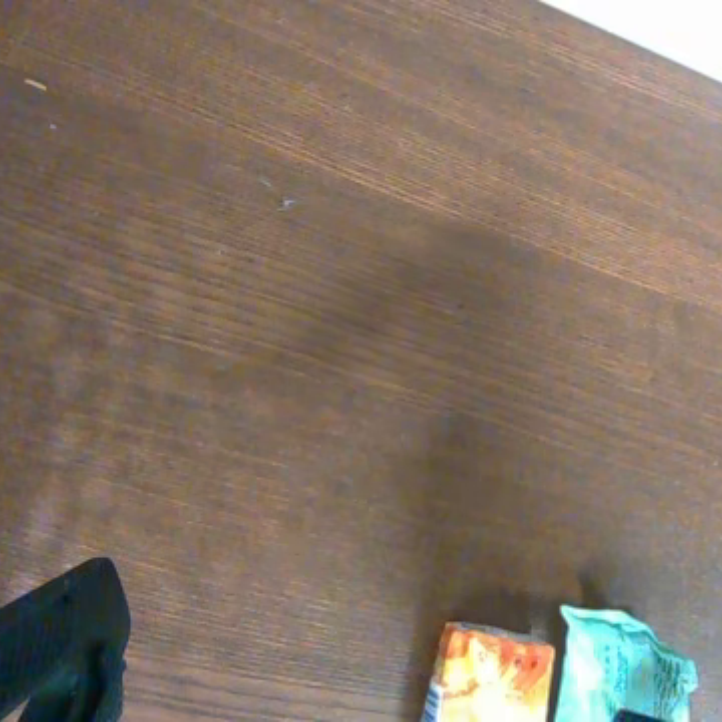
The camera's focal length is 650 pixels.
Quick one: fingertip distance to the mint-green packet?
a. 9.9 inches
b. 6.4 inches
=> a
